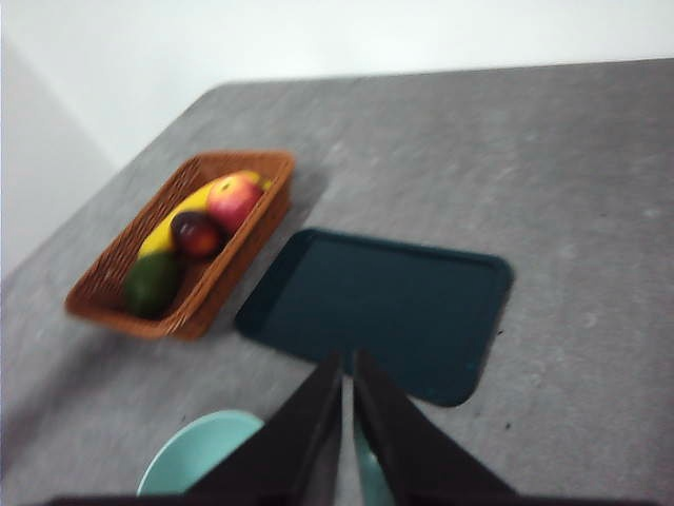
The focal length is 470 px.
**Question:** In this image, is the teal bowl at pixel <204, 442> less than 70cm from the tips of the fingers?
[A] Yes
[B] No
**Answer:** A

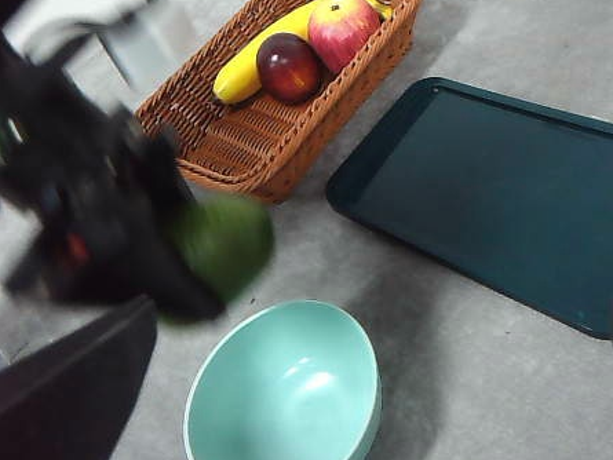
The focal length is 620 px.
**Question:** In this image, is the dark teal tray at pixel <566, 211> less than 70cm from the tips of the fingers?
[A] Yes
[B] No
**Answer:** A

